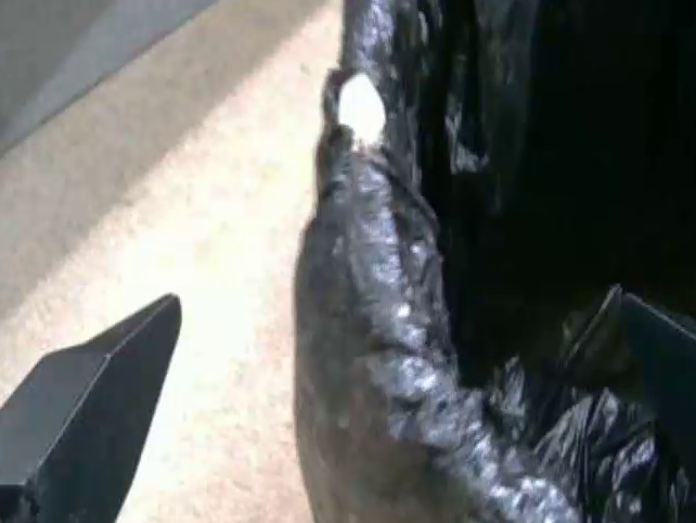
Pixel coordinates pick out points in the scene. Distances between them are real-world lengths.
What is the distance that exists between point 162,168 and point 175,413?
195 millimetres

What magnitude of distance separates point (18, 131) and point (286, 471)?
37.7cm

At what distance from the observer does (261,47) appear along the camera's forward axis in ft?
1.920

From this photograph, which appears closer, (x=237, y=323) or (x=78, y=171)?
(x=237, y=323)

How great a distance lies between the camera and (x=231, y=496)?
35.7 centimetres

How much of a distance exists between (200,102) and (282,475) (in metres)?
0.313

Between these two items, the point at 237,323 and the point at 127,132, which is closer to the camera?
the point at 237,323

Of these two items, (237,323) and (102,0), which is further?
(102,0)

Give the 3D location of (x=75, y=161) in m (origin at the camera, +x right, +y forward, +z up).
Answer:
(-0.260, 0.512, 0.071)

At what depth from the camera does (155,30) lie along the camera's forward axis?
0.581m

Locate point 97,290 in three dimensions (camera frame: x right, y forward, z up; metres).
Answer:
(-0.207, 0.439, -0.018)

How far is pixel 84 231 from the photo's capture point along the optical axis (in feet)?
1.543

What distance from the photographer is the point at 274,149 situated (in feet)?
1.674

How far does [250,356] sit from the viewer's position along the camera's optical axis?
40.5 centimetres

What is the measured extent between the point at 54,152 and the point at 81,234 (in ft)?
0.305

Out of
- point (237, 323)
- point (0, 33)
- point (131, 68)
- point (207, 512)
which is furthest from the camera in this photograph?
point (131, 68)

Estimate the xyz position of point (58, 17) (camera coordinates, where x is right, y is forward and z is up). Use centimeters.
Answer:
(-27.1, 50.6, 17.0)

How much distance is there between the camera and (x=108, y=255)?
456mm

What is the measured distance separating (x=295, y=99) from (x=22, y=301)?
282mm

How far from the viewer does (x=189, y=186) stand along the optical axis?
49.2cm

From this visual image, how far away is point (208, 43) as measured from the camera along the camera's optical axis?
1.932ft

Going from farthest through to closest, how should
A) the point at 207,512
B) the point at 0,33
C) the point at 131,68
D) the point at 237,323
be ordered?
the point at 131,68, the point at 0,33, the point at 237,323, the point at 207,512

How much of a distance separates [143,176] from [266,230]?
0.131 meters
